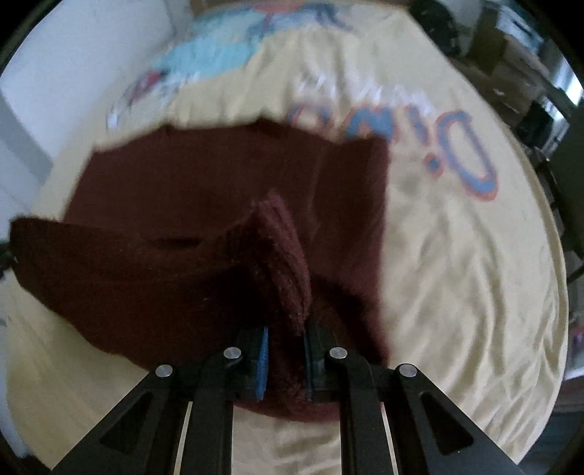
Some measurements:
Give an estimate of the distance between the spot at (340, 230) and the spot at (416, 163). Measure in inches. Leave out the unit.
6.2

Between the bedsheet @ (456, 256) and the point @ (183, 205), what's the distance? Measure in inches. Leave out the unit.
12.0

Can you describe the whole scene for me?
A dark reddish-brown cloth lies partly folded over on a pale yellow printed sheet. Black gripper fingers with screws reach in from the bottom edge, and another dark gripper-like part shows at the left edge. The surroundings at the top right are dark and cluttered.

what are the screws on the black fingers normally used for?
fastening parts together

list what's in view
dark brown cloth, pale printed sheet, black gripper parts

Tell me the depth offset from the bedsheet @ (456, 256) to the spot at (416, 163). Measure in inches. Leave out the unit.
1.9

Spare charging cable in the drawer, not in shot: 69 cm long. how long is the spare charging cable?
69 cm

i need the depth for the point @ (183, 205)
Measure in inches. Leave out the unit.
8.9

